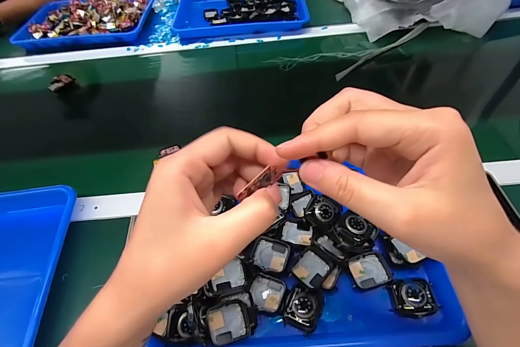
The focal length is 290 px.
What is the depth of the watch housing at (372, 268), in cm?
32.8
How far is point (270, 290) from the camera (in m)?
0.316
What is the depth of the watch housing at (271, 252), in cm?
33.7
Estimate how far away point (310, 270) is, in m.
0.320
